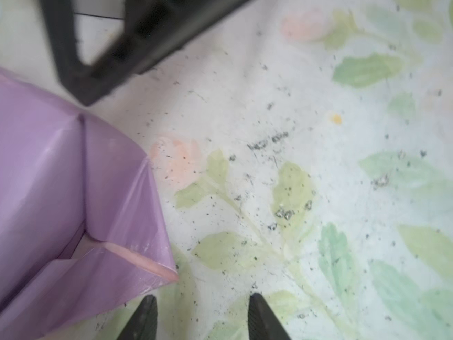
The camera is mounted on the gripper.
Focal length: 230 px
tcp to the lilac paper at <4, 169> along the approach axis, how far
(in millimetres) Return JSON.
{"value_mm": 42}
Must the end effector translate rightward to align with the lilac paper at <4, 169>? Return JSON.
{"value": false}
